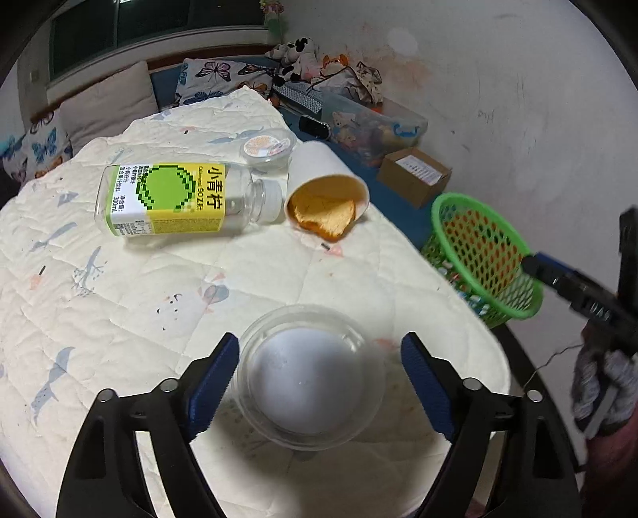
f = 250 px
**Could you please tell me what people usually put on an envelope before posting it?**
A postage stamp.

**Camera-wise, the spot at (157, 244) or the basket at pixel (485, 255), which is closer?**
the spot at (157, 244)

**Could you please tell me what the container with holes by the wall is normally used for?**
It is a basket, normally used for holding or carrying small items.

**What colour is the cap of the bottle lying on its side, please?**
The bottle's cap is white.

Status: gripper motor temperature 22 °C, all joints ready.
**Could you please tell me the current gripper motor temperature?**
The gripper motor temperature is 22 °C.

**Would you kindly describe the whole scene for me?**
A quilted white cover with a faint animal pattern is spread out in front of the gripper, with a clear bottle, a paper cup lying on its side and round clear containers on it. Behind it are cushions, soft toys, a plastic bin and a cardboard box near a scuffed pale wall. Another gripper-like device held by a gloved hand is visible at the right edge.

